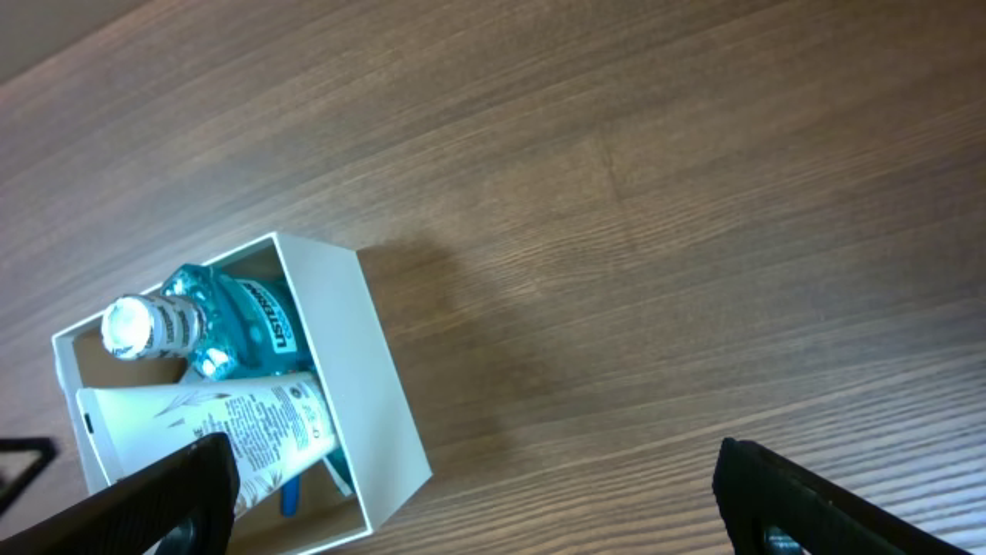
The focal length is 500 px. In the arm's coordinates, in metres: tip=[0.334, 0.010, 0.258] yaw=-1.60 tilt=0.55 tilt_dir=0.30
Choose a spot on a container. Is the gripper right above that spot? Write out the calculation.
Container: pixel (378, 407)
Spot straight below the gripper: (563, 357)
Error right in the picture: about -0.120 m
Error up in the picture: about -0.033 m
Picture right, in the arm's axes = (cos(yaw), sin(yaw)) = (cos(-1.60), sin(-1.60)) = (-0.029, -1.000)
Picture up, in the arm's axes = (-sin(yaw), cos(yaw)) = (1.000, -0.029)
Move = error right * picture right + error up * picture up = -0.120 * (-0.029, -1.000) + (-0.033) * (1.000, -0.029) = (-0.030, 0.121) m
Goal = tip + move = (0.334, 0.010) + (-0.030, 0.121) = (0.304, 0.131) m
Length of the move = sqrt((-0.030)^2 + 0.121^2) = 0.125 m
Lined up (within 0.02 m)? 0.125 >= 0.02, so no
